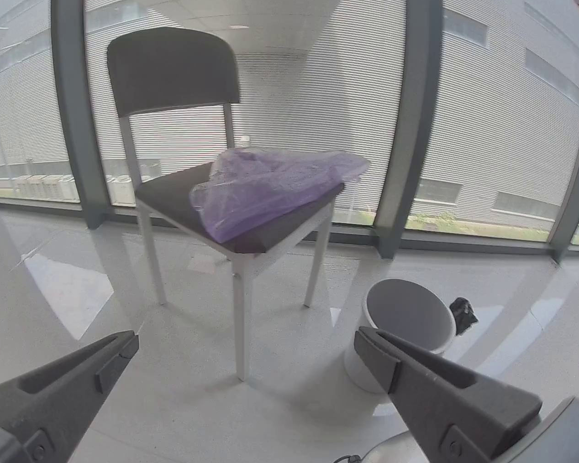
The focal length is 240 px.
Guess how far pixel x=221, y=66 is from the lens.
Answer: 0.527 m
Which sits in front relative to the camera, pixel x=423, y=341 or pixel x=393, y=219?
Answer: pixel x=423, y=341
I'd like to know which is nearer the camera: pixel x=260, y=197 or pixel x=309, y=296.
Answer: pixel x=260, y=197
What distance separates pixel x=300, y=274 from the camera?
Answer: 0.897 m
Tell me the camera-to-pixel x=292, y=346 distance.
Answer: 0.640 m
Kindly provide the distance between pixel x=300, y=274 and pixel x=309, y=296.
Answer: 0.147 m
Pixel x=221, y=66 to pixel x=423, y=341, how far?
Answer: 0.903 m
